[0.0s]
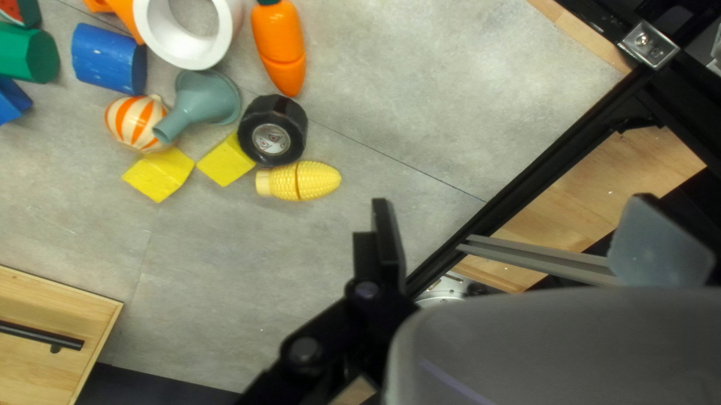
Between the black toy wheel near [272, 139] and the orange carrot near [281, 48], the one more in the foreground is the orange carrot.
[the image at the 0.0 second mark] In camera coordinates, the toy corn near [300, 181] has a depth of 367 millimetres.
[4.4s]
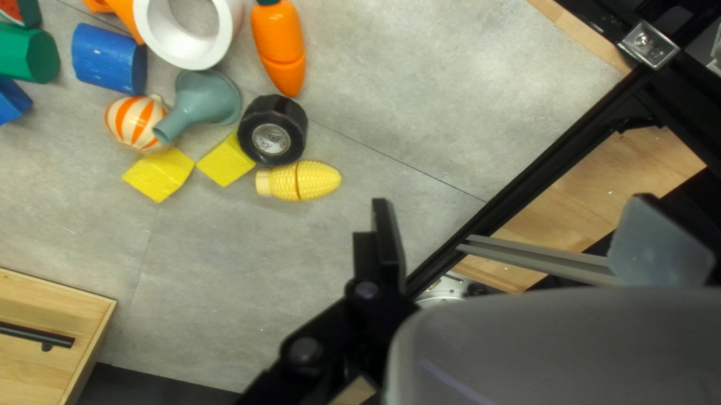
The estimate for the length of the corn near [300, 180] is 80 millimetres.
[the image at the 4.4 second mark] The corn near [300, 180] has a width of 36 millimetres.
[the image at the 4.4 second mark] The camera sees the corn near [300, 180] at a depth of 367 millimetres.
